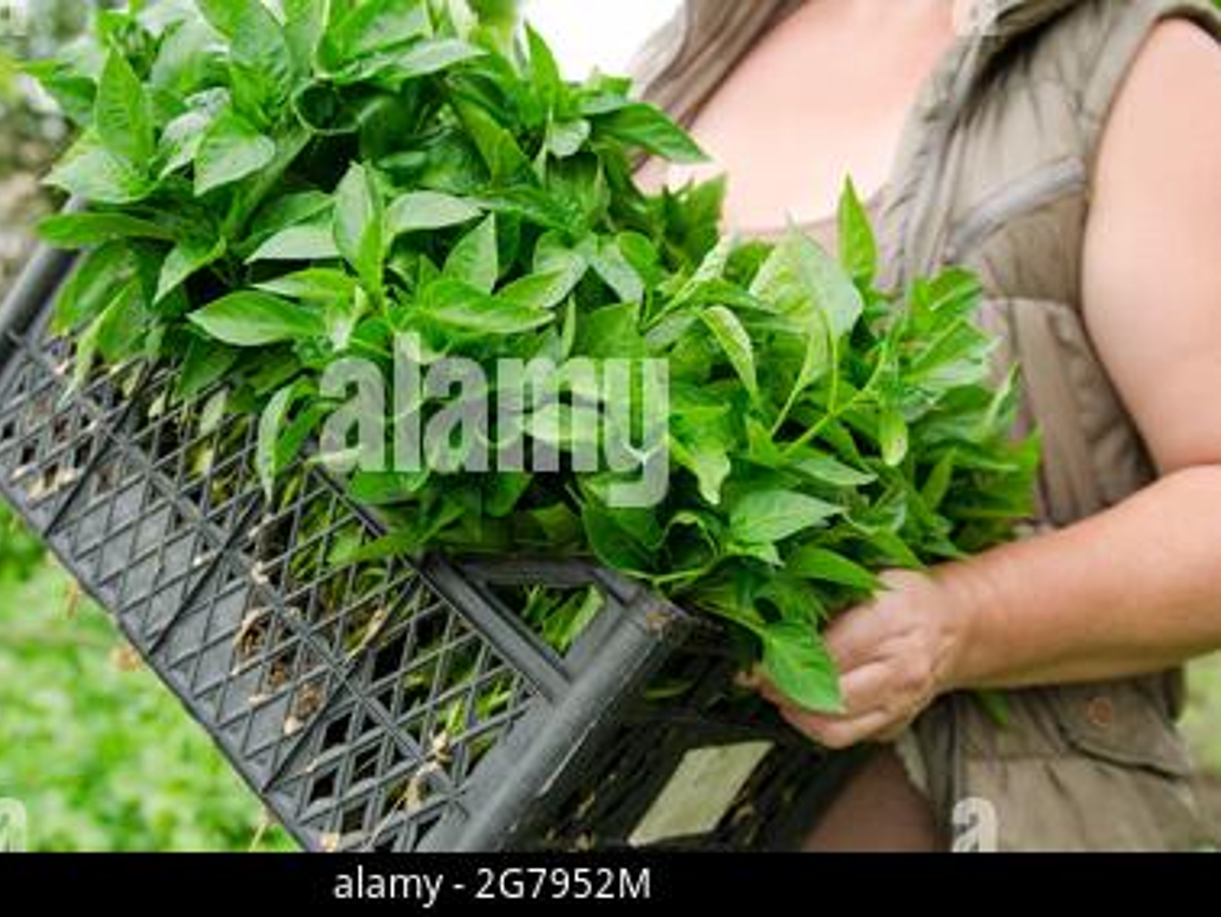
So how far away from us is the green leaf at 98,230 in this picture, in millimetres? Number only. 1774
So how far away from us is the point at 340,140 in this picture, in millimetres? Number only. 1780
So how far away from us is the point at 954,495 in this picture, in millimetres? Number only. 1910
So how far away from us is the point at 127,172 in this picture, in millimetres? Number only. 1750
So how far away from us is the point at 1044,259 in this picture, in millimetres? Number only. 1910
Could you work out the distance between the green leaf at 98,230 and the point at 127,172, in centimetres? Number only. 4.6
